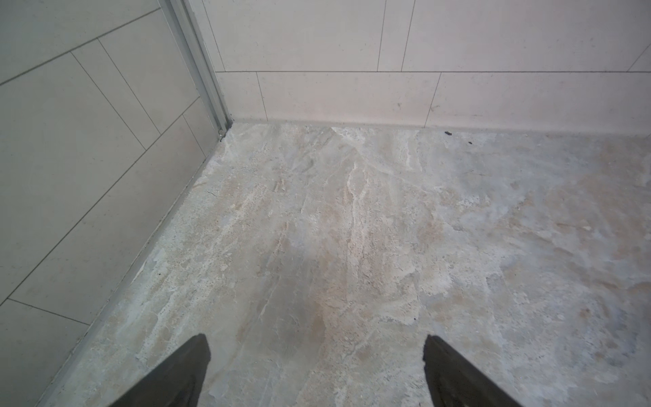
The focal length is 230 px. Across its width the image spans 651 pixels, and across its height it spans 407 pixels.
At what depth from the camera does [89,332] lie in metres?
0.27

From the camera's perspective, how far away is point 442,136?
37.2 centimetres

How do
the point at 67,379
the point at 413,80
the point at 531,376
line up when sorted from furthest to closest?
the point at 413,80 > the point at 67,379 > the point at 531,376

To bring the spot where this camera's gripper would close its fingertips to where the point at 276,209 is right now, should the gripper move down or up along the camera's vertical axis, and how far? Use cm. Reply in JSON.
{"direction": "up", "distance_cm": 5.0}

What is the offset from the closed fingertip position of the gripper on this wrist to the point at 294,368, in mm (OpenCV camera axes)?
(-21, 81, 109)

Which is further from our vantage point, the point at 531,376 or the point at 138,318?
the point at 138,318

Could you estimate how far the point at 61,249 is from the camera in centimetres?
24.0

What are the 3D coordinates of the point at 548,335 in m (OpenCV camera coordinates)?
(0.201, 0.103, 0.198)

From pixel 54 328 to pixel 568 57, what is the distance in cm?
71.2

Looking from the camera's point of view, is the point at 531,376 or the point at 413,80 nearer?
the point at 531,376

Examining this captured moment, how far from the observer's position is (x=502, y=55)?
0.33m

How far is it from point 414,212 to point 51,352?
1.416 feet

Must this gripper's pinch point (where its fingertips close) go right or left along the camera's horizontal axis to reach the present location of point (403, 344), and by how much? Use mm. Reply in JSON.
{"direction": "right", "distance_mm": 78}

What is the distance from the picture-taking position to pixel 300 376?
199 mm

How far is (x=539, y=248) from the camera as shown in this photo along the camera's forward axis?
9.57 inches

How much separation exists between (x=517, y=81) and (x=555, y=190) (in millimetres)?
173

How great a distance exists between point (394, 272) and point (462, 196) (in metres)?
0.14

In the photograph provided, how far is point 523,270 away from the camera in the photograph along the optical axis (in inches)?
9.10

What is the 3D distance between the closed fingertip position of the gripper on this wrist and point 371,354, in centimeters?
13.9

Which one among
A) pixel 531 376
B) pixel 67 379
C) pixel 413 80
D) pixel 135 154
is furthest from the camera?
pixel 413 80

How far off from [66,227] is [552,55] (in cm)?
64.2

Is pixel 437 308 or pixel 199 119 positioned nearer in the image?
pixel 437 308

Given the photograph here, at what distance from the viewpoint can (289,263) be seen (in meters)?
0.26

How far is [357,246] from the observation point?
0.27 metres

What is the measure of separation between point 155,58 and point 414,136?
1.320ft

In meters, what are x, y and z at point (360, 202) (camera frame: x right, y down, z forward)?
(0.055, -0.007, 0.302)

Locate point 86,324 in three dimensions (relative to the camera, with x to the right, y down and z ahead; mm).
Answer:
(-276, 128, 271)
